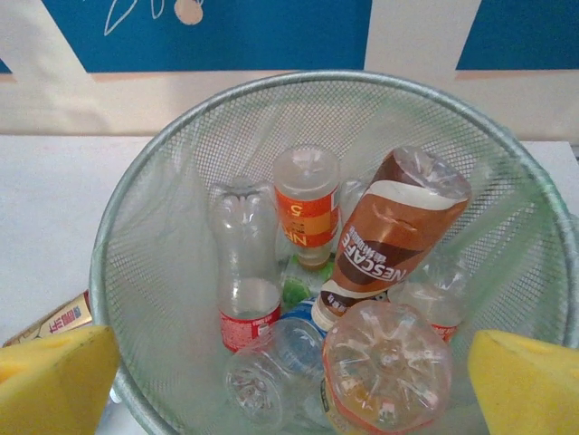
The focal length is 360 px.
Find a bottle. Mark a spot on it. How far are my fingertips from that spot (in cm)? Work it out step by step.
Where the fingertips would meet: at (292, 344), depth ~ 9.4 cm
Bottle: at (306, 169), depth ~ 29.7 cm
Ahead = object depth - fingertip depth = 29.7 - 9.4 = 20.3 cm
Right of the fingertips ~ 1.4 cm
Down from the fingertips ~ -7.3 cm
Straight-line distance = sqrt(ahead**2 + right**2 + down**2) = sqrt(20.3**2 + 1.4**2 + (-7.3)**2) = 21.6 cm
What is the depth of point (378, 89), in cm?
26.2
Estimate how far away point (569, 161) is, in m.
0.545
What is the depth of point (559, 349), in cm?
7.8
